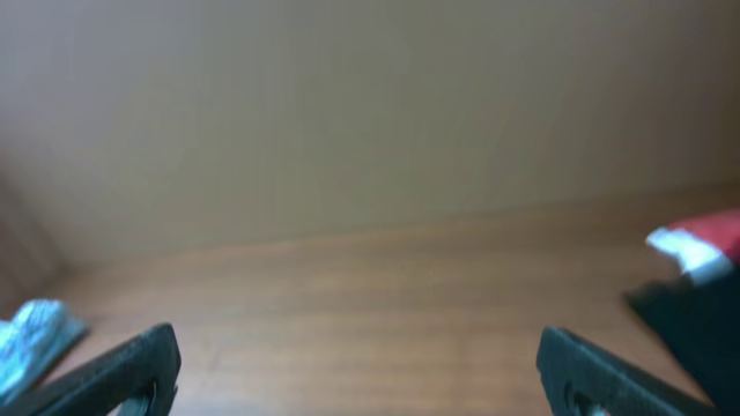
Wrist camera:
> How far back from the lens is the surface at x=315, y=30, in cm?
Approximately 57.9cm
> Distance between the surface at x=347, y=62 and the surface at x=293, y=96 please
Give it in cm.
Approximately 11.1cm
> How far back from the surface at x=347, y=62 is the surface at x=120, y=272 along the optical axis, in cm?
Approximately 26.2cm
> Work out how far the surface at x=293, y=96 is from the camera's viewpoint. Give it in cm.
Approximately 63.6cm
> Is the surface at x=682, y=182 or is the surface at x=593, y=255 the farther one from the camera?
The surface at x=682, y=182
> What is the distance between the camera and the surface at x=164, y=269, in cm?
Approximately 81.1cm
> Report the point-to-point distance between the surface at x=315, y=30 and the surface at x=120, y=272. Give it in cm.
Approximately 70.2cm
